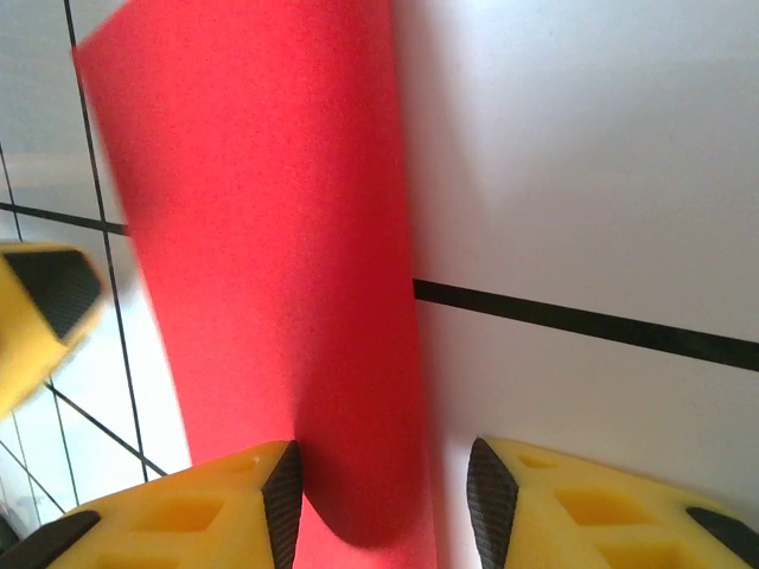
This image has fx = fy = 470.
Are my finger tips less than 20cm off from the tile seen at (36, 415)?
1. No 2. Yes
1

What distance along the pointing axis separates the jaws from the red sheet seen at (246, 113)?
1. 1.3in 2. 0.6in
1

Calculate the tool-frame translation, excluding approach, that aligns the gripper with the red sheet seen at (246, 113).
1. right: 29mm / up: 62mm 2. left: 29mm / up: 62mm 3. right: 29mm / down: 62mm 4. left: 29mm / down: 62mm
2

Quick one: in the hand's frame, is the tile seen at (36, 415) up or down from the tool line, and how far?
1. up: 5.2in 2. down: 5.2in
2

